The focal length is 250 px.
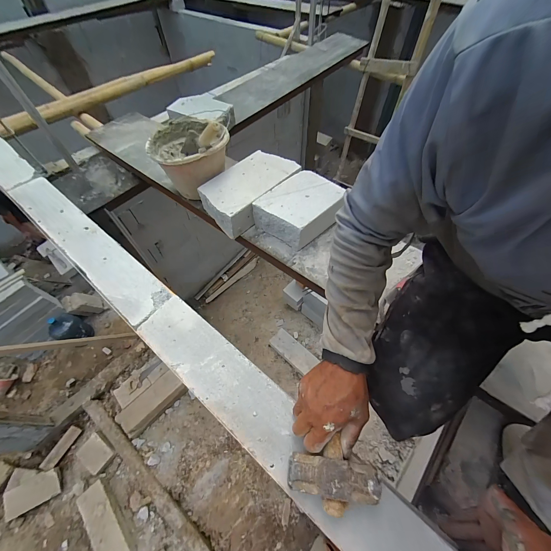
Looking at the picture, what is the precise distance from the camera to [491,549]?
1.094 ft

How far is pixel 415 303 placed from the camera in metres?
0.41

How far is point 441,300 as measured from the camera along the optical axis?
38.6 cm

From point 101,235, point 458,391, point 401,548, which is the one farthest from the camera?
point 101,235

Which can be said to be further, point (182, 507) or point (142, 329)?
point (182, 507)

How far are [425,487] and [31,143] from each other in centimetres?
232.5

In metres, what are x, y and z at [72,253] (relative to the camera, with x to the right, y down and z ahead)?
(-0.444, -0.049, 0.559)

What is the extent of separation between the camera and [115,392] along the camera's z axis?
7.713 feet

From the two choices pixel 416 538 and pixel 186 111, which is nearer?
pixel 416 538

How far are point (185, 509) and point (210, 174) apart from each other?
2.57m

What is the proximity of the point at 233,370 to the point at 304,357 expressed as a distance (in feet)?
7.29

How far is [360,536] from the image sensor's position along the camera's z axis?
308mm

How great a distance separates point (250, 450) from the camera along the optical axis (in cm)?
35.6

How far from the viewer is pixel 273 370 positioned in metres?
2.56

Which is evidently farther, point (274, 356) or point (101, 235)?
point (274, 356)

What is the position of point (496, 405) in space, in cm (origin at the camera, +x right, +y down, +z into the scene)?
(51.9, 30.5, 59.8)

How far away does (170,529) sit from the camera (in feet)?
6.62

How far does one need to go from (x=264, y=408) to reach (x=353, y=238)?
0.28 metres

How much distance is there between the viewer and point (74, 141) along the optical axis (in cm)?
145.6

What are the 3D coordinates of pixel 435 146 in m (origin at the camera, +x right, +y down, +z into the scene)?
(0.115, -0.092, 0.183)

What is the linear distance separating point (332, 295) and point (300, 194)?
1.859ft

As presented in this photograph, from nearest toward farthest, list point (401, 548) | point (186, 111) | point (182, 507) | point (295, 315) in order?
point (401, 548), point (186, 111), point (182, 507), point (295, 315)

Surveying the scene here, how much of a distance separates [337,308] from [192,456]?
8.389 ft
